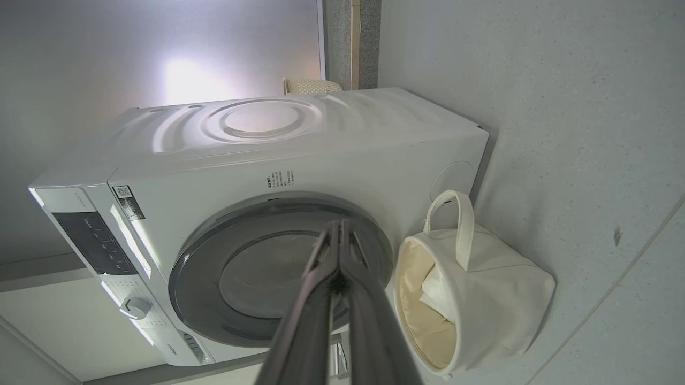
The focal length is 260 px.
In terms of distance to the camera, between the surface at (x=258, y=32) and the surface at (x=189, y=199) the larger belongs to the surface at (x=258, y=32).
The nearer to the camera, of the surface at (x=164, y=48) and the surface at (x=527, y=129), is the surface at (x=527, y=129).
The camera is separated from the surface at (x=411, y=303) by 0.720 m.
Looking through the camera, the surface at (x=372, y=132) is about 0.562 m away.
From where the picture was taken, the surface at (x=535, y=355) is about 0.538 m away.
